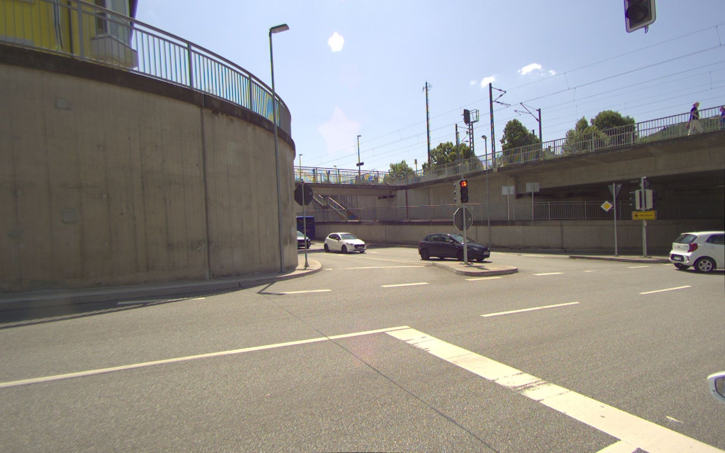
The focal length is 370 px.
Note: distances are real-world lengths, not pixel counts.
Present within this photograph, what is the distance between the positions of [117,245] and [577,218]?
90.2ft

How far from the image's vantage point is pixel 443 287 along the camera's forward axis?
375 inches

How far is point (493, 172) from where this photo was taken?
3047cm

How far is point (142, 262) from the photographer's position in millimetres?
8796

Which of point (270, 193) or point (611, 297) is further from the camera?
point (270, 193)

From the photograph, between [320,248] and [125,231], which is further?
[320,248]

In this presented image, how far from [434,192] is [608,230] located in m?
15.1

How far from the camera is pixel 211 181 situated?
34.2 feet

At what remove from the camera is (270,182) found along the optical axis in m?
13.3

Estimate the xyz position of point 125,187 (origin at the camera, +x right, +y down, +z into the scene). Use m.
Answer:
(-5.51, -0.92, 8.55)

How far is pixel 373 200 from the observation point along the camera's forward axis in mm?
43564

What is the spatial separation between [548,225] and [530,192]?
262cm

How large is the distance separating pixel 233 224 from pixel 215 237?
803mm

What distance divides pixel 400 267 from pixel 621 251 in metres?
16.4

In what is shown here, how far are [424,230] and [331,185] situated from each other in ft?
29.8

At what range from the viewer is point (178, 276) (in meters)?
9.47

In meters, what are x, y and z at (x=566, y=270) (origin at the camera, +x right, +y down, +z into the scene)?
(7.13, 1.41, 13.15)

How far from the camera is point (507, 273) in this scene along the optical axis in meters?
12.3

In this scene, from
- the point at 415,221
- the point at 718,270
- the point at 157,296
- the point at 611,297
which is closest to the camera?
the point at 157,296

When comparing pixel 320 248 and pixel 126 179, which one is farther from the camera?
pixel 320 248

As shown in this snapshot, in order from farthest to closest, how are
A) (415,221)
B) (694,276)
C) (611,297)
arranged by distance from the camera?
(415,221) → (694,276) → (611,297)

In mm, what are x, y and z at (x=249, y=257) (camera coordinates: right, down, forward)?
(-3682, 861, 11821)

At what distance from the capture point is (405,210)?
37392 millimetres
